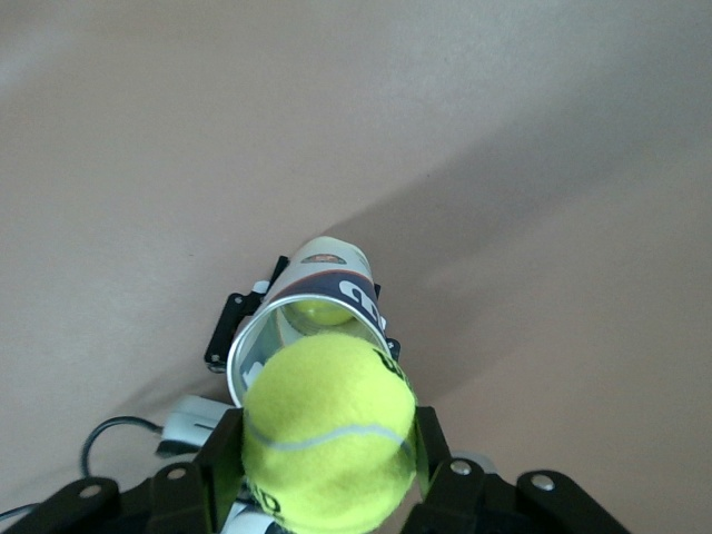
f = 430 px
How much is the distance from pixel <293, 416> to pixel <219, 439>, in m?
0.025 metres

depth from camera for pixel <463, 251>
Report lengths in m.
0.394 metres

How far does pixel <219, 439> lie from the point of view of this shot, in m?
0.131 metres

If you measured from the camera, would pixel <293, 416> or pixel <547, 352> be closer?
pixel <293, 416>

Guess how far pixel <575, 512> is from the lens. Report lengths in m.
0.094 metres

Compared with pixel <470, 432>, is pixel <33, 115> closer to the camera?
yes

